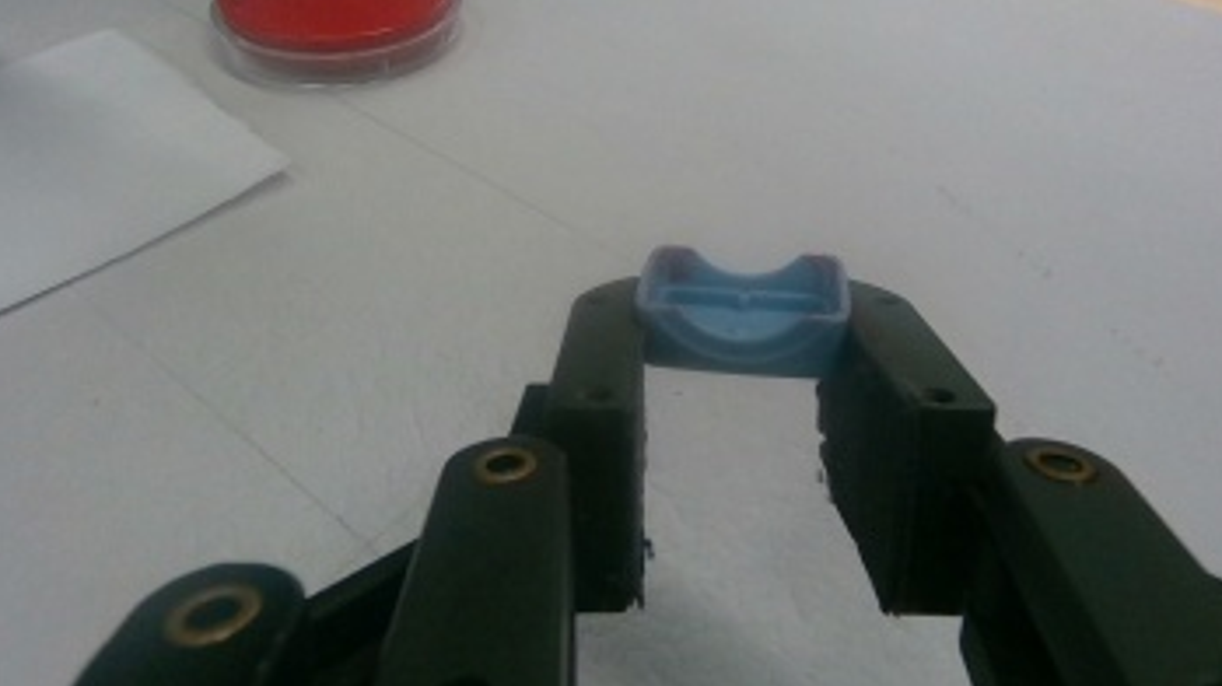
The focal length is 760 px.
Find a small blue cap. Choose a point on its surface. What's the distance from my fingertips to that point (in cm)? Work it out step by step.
Where the fingertips would meet: at (727, 344), depth ≈ 11.2 cm
Small blue cap: at (726, 323), depth ≈ 8.2 cm
Forward = object depth - fingertip depth = 8.2 - 11.2 = -3.0 cm
Right of the fingertips ≈ -0.2 cm
Down from the fingertips ≈ -0.4 cm
Total distance = √(forward² + right² + down²) = √((-3.0)² + (-0.2)² + (-0.4)²) = 3.0 cm
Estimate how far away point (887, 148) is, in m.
0.243
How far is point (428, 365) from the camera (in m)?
0.170
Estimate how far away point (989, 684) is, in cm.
6.5
